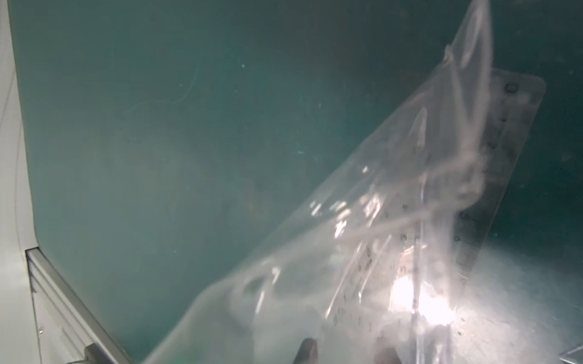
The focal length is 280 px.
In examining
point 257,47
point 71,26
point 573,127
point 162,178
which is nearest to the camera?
point 573,127

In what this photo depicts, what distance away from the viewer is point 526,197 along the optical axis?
0.10m

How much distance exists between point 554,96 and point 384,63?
0.07 m

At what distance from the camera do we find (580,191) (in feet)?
0.29

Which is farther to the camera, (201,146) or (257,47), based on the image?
(201,146)

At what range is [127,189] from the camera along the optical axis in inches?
11.94

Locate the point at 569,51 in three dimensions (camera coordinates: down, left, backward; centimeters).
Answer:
(-4.3, -9.7, -8.7)

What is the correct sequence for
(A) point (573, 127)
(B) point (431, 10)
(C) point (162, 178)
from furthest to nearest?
(C) point (162, 178) → (B) point (431, 10) → (A) point (573, 127)

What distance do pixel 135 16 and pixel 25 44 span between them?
9.56 inches

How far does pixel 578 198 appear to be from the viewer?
88 millimetres

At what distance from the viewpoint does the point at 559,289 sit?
0.09 meters

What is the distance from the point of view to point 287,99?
16.7 centimetres

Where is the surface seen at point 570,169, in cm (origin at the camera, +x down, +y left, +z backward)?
(-0.4, -10.2, -8.9)

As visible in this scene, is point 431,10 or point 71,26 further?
point 71,26

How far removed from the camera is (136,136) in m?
0.28

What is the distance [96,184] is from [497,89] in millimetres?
378

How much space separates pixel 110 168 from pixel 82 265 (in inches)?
6.85

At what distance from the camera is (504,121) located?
0.10m

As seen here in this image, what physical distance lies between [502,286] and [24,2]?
1.718 ft

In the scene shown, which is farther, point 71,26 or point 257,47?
point 71,26

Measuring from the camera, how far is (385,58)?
0.422ft

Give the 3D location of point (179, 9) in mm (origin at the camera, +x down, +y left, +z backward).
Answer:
(-109, 73, -216)

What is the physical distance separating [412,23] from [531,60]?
4.9 centimetres
